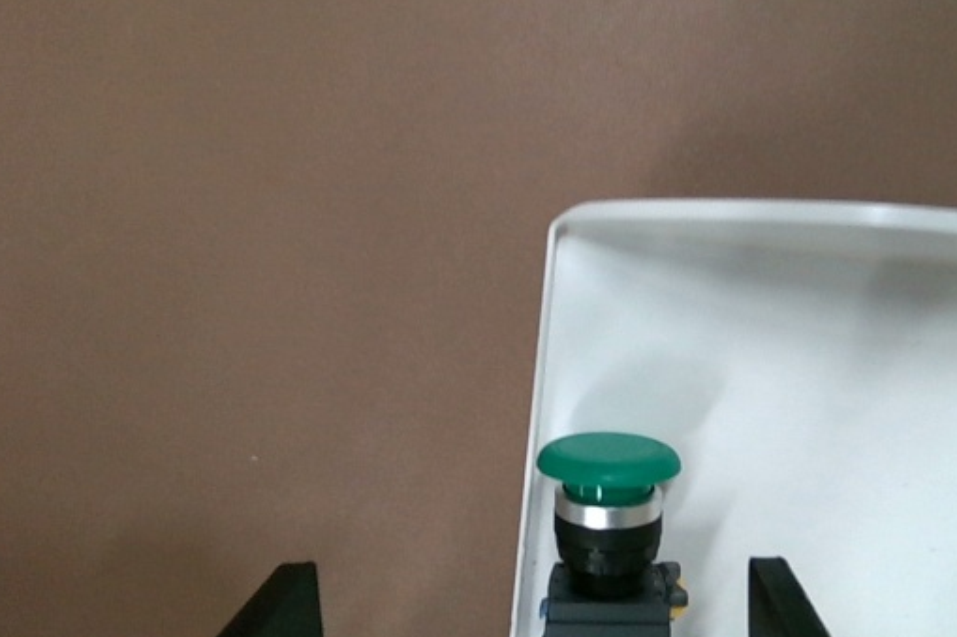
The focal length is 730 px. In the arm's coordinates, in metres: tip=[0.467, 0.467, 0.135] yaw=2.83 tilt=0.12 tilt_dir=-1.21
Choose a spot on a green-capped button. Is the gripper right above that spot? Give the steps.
Green-capped button: pixel (604, 468)
Where the gripper would land: (547, 529)
Error right in the image ≈ 0.015 m
Error up in the image ≈ 0.019 m
Image right, in the arm's axes = (cos(yaw), sin(yaw)) = (cos(2.83), sin(2.83)) = (-0.952, 0.307)
Image up, in the arm's axes = (-sin(yaw), cos(yaw)) = (-0.307, -0.952)
Move = error right × image right + error up × image up = 0.015 × (-0.952, 0.307) + 0.019 × (-0.307, -0.952) = (-0.020, -0.013) m
New position = tip + move = (0.467, 0.467) + (-0.020, -0.013) = (0.447, 0.454) m
Distance to move = √((-0.020)² + (-0.013)²) = 0.024 m
Lined up (within 0.02 m)? 0.024 ≥ 0.02, so no
